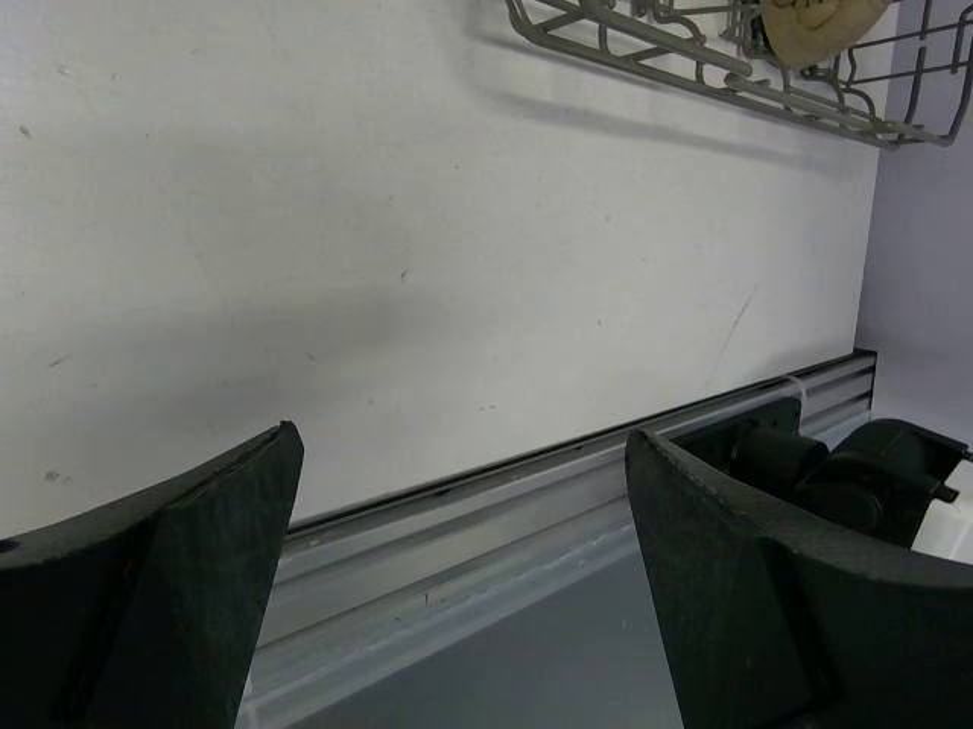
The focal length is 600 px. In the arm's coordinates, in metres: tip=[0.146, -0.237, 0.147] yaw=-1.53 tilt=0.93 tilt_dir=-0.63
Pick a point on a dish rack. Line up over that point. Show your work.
Dish rack: at (646, 38)
Where the gripper would land: (266, 359)
Gap right in the picture ≈ 0.118 m
Gap up in the picture ≈ 0.126 m
Picture right, in the arm's axes = (cos(yaw), sin(yaw)) = (cos(-1.53), sin(-1.53)) = (0.041, -0.999)
Picture up, in the arm's axes = (-sin(yaw), cos(yaw)) = (0.999, 0.041)
Move = gap right × picture right + gap up × picture up = 0.118 × (0.041, -0.999) + 0.126 × (0.999, 0.041) = (0.131, -0.113) m
New position = tip + move = (0.146, -0.237) + (0.131, -0.113) = (0.277, -0.350) m
Distance to move = √(0.131² + (-0.113)²) = 0.173 m
Lined up before the move (within 0.02 m)? 0.173 ≥ 0.02, so no
